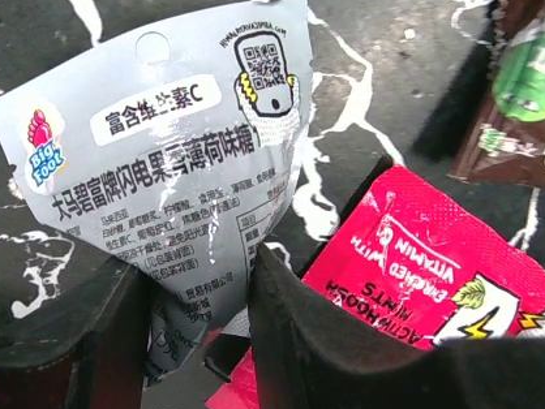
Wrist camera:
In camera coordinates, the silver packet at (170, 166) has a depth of 4.4 inches.
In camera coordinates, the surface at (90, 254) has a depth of 6.2 inches.
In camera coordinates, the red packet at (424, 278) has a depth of 6.5 inches.
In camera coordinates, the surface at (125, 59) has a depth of 4.4 inches.
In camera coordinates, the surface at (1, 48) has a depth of 5.2 inches.
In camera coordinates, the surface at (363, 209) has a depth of 6.2 inches.
